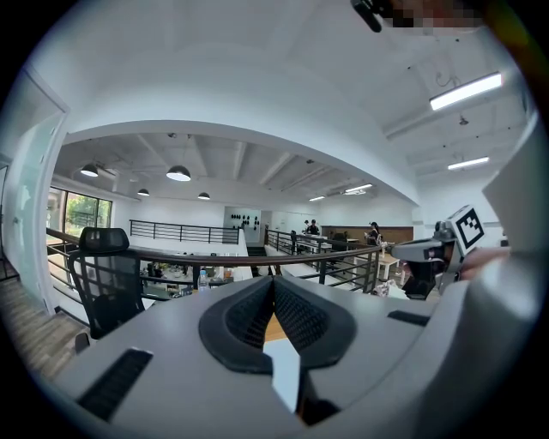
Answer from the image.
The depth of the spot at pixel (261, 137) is 117.0 centimeters.
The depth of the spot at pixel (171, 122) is 83.6 centimeters.
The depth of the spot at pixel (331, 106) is 154.8 centimeters.
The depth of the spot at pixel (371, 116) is 187.5 centimeters.
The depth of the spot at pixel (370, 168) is 173.9 centimeters.
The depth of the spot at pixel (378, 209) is 475.3 centimeters.
